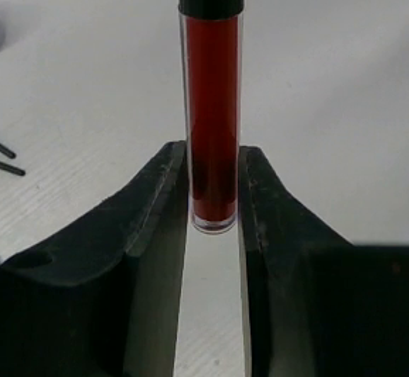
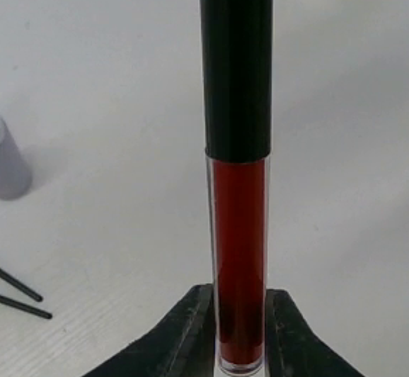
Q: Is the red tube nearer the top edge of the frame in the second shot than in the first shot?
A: no
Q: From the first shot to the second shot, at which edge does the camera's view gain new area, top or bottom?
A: top
